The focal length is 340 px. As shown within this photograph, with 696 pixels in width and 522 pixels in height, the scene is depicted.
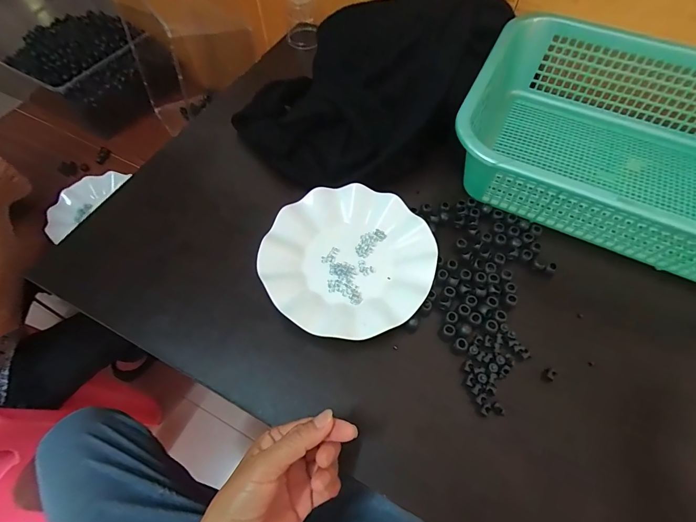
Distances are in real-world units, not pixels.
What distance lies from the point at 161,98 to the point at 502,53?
2.522ft

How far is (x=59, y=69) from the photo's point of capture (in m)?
0.74

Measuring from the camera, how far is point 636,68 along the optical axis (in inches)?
17.85

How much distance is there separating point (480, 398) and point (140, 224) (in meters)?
0.48

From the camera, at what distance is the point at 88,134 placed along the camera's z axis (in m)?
0.75

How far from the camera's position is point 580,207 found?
1.175 ft

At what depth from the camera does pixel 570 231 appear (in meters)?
0.40

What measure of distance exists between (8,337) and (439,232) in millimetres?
802

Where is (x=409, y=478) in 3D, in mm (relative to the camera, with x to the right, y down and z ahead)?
(54, 192, 304)

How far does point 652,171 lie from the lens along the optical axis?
1.487 feet

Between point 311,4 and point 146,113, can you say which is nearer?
point 311,4

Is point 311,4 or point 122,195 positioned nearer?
point 122,195

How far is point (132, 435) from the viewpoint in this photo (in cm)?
51.0

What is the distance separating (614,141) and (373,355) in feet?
1.49

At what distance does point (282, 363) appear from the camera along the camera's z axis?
13.54 inches

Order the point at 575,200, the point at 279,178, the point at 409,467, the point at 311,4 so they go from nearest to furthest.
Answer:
the point at 409,467, the point at 575,200, the point at 279,178, the point at 311,4

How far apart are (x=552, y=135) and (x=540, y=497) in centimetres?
44.5

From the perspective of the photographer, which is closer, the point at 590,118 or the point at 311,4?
the point at 590,118

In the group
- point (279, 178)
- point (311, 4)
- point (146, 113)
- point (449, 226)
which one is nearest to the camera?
point (449, 226)

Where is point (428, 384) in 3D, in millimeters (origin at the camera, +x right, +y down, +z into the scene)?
(79, 121, 340)

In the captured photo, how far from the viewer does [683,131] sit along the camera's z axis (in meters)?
0.47

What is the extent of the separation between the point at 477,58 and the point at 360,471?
48.2 centimetres

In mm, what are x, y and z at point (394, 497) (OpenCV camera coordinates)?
(40, 203, 297)
